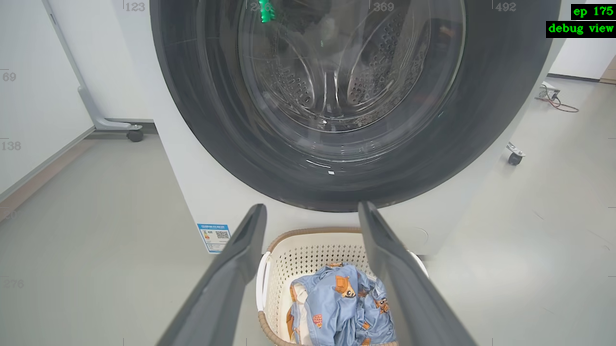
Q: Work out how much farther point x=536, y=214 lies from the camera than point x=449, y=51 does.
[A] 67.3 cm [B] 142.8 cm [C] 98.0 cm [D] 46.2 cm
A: [D] 46.2 cm
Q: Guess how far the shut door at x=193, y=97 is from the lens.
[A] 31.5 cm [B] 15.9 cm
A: [A] 31.5 cm
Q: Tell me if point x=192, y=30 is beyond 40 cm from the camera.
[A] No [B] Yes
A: [A] No
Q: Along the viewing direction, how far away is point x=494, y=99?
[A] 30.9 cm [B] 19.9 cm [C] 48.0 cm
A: [A] 30.9 cm
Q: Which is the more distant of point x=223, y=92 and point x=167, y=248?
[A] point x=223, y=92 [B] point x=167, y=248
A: [B] point x=167, y=248
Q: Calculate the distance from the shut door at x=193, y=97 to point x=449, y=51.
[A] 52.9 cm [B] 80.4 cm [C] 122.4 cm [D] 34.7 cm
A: [D] 34.7 cm
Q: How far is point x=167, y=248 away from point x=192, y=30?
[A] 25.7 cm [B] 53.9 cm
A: [B] 53.9 cm
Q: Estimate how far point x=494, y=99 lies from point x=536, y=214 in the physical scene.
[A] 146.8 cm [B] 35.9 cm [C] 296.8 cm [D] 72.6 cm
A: [D] 72.6 cm
